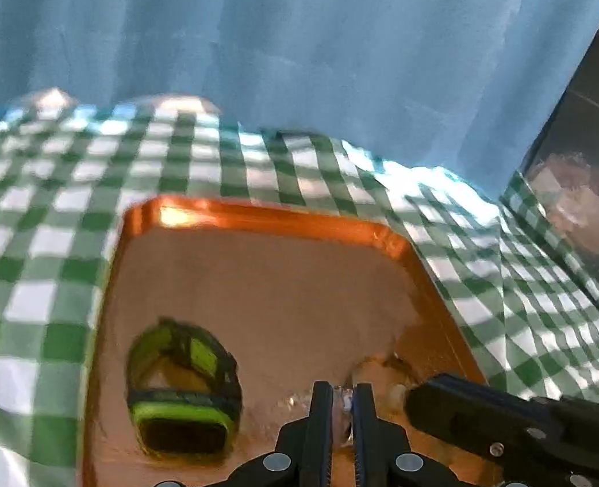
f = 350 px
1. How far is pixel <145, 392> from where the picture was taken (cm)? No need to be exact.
12cm
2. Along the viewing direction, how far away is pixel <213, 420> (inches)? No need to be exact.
5in
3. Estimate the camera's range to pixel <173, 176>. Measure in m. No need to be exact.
0.32m
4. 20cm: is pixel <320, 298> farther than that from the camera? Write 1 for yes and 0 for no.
1
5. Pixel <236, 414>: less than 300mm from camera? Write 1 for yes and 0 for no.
1
